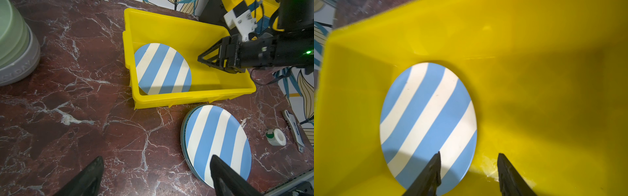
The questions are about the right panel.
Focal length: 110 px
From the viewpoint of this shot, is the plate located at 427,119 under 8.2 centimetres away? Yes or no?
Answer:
no
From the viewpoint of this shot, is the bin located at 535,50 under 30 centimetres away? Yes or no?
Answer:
yes
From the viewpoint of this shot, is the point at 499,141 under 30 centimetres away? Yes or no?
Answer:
yes
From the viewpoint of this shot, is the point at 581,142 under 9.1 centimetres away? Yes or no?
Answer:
no
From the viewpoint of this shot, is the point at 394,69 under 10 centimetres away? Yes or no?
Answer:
no
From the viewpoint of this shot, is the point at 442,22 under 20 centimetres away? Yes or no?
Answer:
yes
